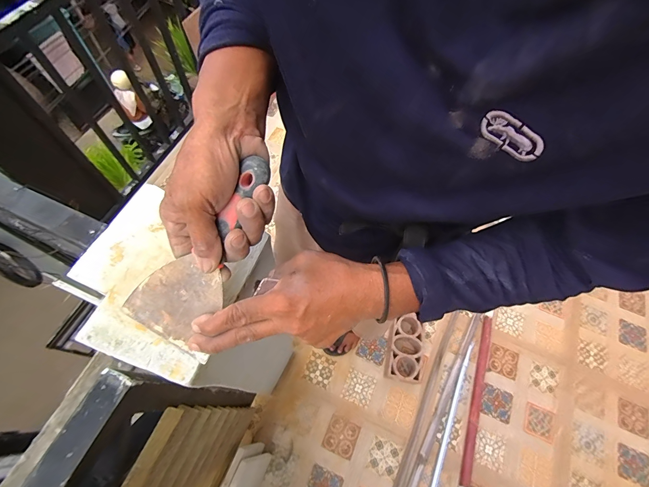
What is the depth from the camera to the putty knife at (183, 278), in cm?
29.1
